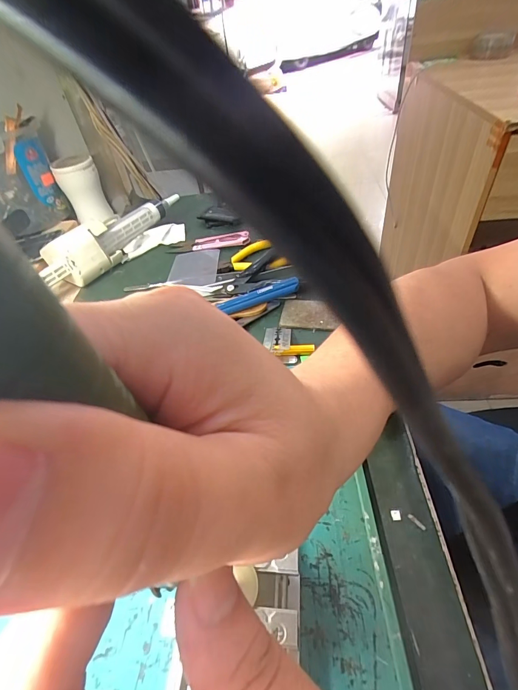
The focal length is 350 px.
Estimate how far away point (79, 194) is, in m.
0.461
